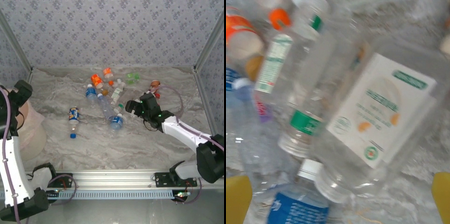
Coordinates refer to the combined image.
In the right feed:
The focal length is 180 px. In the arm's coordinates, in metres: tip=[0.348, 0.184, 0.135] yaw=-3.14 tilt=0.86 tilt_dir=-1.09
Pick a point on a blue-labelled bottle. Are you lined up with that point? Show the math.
Blue-labelled bottle: pixel (299, 208)
Where the gripper would land if lowered vertically: (381, 177)
Offset right in the image ~ -0.081 m
Offset up in the image ~ -0.029 m
Image right, in the arm's axes = (cos(yaw), sin(yaw)) = (cos(-3.14), sin(-3.14)) = (-1.000, -0.002)
Image up, in the arm's axes = (-sin(yaw), cos(yaw)) = (0.002, -1.000)
Move = offset right * image right + offset up * image up = -0.081 * (-1.000, -0.002) + (-0.029) * (0.002, -1.000) = (0.081, 0.029) m
New position = tip + move = (0.348, 0.184) + (0.081, 0.029) = (0.429, 0.213) m
Length of the move = sqrt(0.081**2 + 0.029**2) = 0.086 m
Lined up (within 0.02 m)? 0.086 >= 0.02, so no
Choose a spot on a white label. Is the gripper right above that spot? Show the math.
White label: pixel (386, 107)
Where the gripper would land if lowered vertically: (381, 177)
Offset right in the image ~ 0.011 m
Offset up in the image ~ 0.057 m
Image right, in the arm's axes = (cos(yaw), sin(yaw)) = (cos(-3.14), sin(-3.14)) = (-1.000, -0.002)
Image up, in the arm's axes = (-sin(yaw), cos(yaw)) = (0.002, -1.000)
Move = offset right * image right + offset up * image up = 0.011 * (-1.000, -0.002) + 0.057 * (0.002, -1.000) = (-0.011, -0.057) m
New position = tip + move = (0.348, 0.184) + (-0.011, -0.057) = (0.337, 0.127) m
Length of the move = sqrt((-0.011)**2 + (-0.057)**2) = 0.058 m
Lined up (within 0.02 m)? 0.058 >= 0.02, so no
